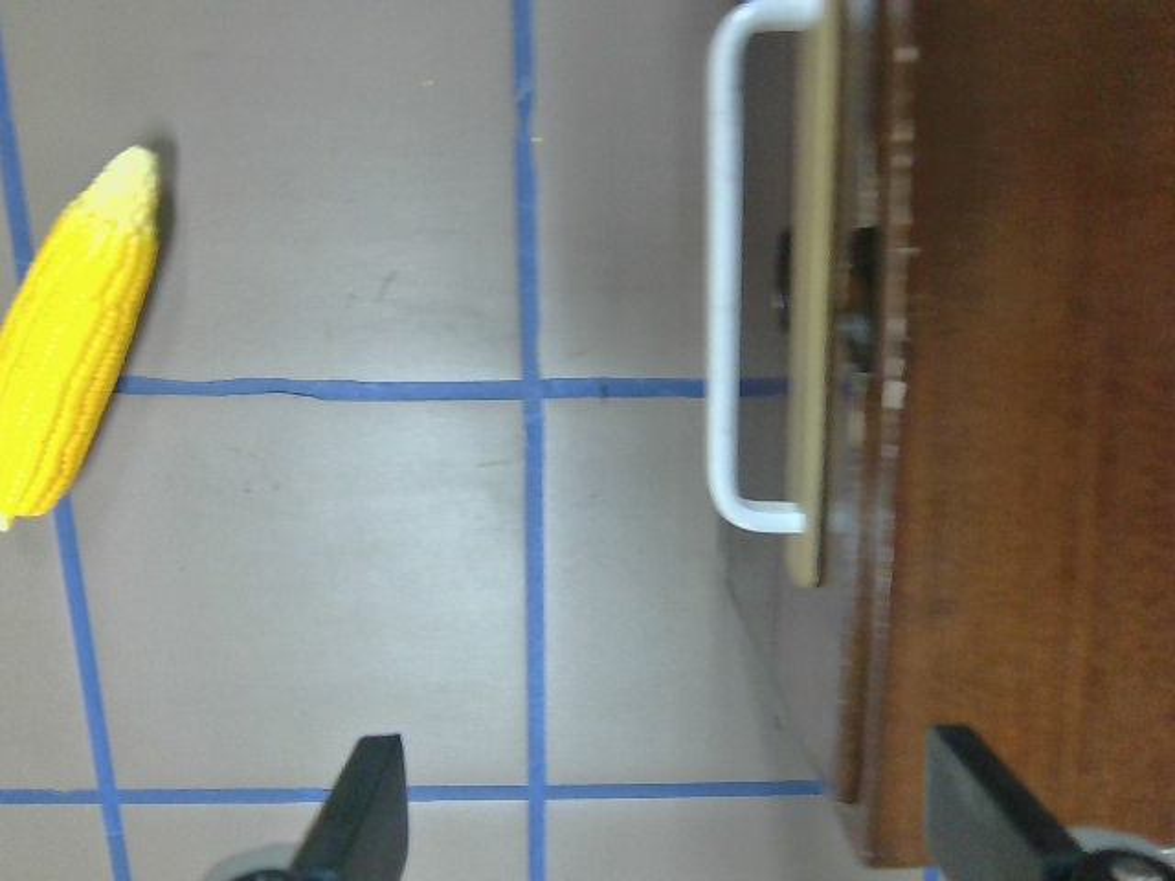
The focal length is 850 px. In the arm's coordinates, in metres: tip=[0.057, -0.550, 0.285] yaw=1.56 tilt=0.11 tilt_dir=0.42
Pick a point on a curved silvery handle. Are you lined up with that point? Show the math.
Curved silvery handle: at (790, 518)
Spot straight below the gripper: (593, 436)
Gap right in the image ≈ 0.059 m
Gap up in the image ≈ 0.005 m (as if seen from straight overhead; perspective puts the point's pixel below the landing spot)
Image right, in the arm's axes = (cos(yaw), sin(yaw)) = (cos(1.56), sin(1.56)) = (0.011, 1.000)
Image up, in the arm's axes = (-sin(yaw), cos(yaw)) = (-1.000, 0.011)
Move = gap right × image right + gap up × image up = 0.059 × (0.011, 1.000) + 0.005 × (-1.000, 0.011) = (-0.004, 0.059) m
Target = tip + move = (0.057, -0.550) + (-0.004, 0.059) = (0.053, -0.491) m
Length of the move = √((-0.004)² + 0.059²) = 0.059 m
Lined up (within 0.02 m)? 0.059 ≥ 0.02, so no
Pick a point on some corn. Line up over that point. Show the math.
Corn: at (70, 320)
Spot straight below the gripper: (593, 436)
Gap right in the image ≈ -0.236 m
Gap up in the image ≈ 0.068 m
Image right, in the arm's axes = (cos(yaw), sin(yaw)) = (cos(1.56), sin(1.56)) = (0.011, 1.000)
Image up, in the arm's axes = (-sin(yaw), cos(yaw)) = (-1.000, 0.011)
Move = gap right × image right + gap up × image up = -0.236 × (0.011, 1.000) + 0.068 × (-1.000, 0.011) = (-0.071, -0.235) m
Target = tip + move = (0.057, -0.550) + (-0.071, -0.235) = (-0.014, -0.785) m
Length of the move = √((-0.071)² + (-0.235)²) = 0.245 m
Lined up before the move (within 0.02 m)? 0.245 ≥ 0.02, so no
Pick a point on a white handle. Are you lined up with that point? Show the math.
White handle: at (731, 46)
Spot straight below the gripper: (593, 436)
Gap right in the image ≈ 0.043 m
Gap up in the image ≈ 0.159 m
Image right, in the arm's axes = (cos(yaw), sin(yaw)) = (cos(1.56), sin(1.56)) = (0.011, 1.000)
Image up, in the arm's axes = (-sin(yaw), cos(yaw)) = (-1.000, 0.011)
Move = gap right × image right + gap up × image up = 0.043 × (0.011, 1.000) + 0.159 × (-1.000, 0.011) = (-0.159, 0.045) m
Target = tip + move = (0.057, -0.550) + (-0.159, 0.045) = (-0.102, -0.505) m
Length of the move = √((-0.159)² + 0.045²) = 0.165 m
Lined up (within 0.02 m)? 0.165 ≥ 0.02, so no
